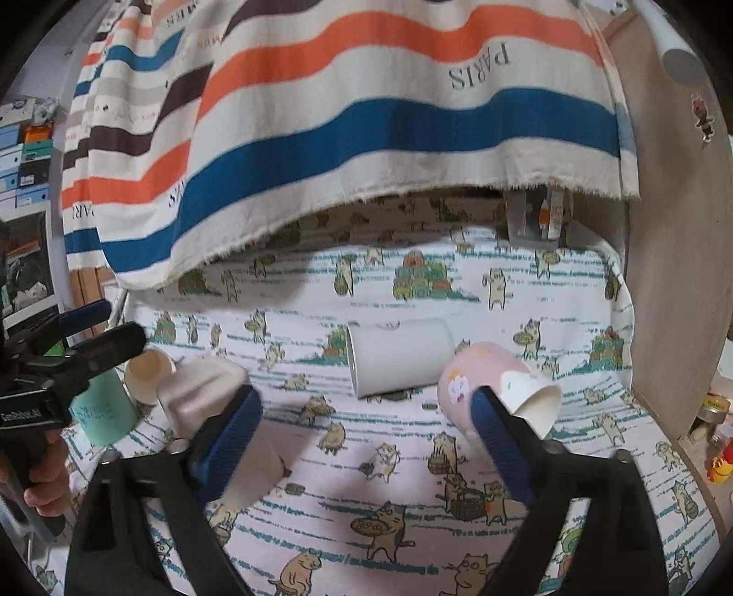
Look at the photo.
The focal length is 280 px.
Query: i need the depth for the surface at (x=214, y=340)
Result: About 44 centimeters.
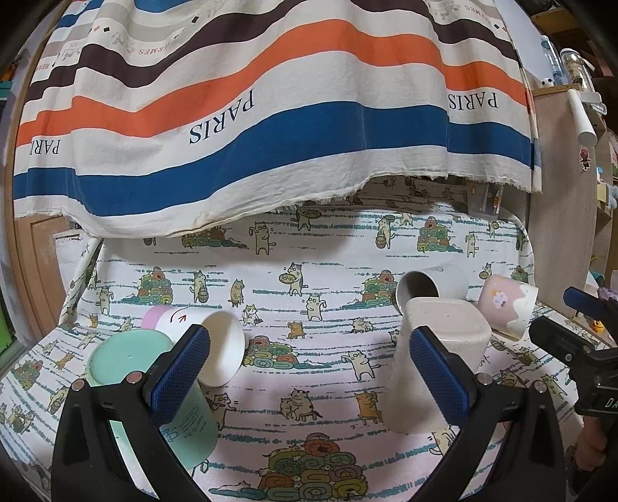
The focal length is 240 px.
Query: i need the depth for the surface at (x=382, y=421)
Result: About 17 centimeters.
